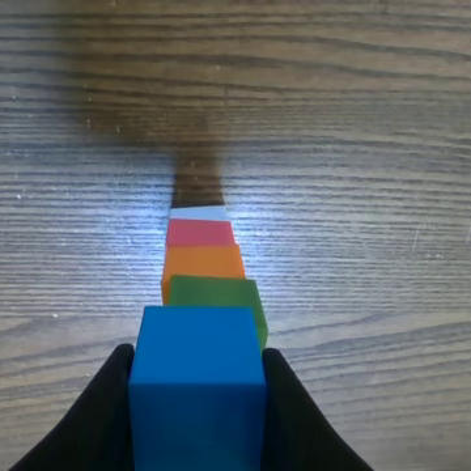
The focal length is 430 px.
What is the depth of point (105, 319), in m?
0.225
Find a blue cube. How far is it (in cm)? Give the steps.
Location: (195, 385)
Edge pixels: (128, 388), (266, 388)
Size in the image = 266 − 128 = 138 px
Real size ≈ 2.5 cm
Depth = focal length × real size ÷ size in the image = 430 × 2.5 ÷ 138 = 7.8 cm
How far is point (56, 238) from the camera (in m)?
0.208
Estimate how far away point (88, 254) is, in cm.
21.1
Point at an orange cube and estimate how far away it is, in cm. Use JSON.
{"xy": [216, 262], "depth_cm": 14.0}
